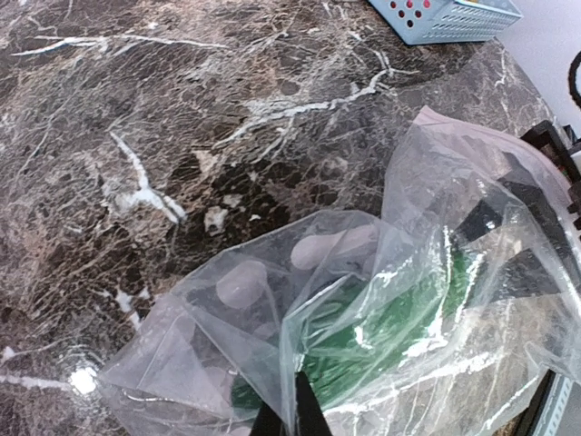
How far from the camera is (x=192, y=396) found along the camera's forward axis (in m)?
0.137

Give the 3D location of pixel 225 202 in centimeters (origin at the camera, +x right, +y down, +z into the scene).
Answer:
(-3.2, -1.0, 17.3)

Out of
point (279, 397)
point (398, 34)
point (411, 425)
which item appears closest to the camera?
point (279, 397)

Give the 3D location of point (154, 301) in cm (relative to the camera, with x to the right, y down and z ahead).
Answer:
(-6.5, 4.2, 14.7)

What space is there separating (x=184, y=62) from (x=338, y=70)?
12.2cm

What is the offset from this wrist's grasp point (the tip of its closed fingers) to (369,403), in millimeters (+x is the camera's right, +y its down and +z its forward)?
(48, 53, 62)

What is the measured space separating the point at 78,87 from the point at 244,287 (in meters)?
0.166

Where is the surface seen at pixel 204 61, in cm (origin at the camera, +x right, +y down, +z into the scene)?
(-5.5, -11.1, 19.5)

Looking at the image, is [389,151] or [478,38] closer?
[389,151]

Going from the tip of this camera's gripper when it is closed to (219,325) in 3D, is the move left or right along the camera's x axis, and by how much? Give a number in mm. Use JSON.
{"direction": "left", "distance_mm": 34}

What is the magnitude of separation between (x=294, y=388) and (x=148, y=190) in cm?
12.9

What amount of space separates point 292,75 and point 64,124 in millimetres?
162

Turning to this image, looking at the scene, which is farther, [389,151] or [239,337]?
[389,151]

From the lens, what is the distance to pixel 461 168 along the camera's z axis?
180 millimetres

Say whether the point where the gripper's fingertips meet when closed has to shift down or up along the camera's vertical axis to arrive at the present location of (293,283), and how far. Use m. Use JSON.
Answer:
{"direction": "up", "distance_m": 0.020}

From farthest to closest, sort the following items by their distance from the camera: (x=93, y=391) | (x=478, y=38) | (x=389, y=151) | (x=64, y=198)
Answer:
(x=478, y=38) → (x=389, y=151) → (x=64, y=198) → (x=93, y=391)

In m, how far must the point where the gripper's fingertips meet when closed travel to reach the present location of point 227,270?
0.081

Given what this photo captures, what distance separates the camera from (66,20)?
169mm

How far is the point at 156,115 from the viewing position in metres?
0.173

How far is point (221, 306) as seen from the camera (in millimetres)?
154

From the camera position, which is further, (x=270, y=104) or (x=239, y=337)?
(x=270, y=104)

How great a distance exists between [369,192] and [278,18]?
0.553ft

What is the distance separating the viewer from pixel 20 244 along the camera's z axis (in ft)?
0.420

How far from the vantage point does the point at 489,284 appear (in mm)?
171

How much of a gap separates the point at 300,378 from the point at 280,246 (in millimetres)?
96

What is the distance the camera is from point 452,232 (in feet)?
0.562

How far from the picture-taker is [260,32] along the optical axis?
0.720 feet
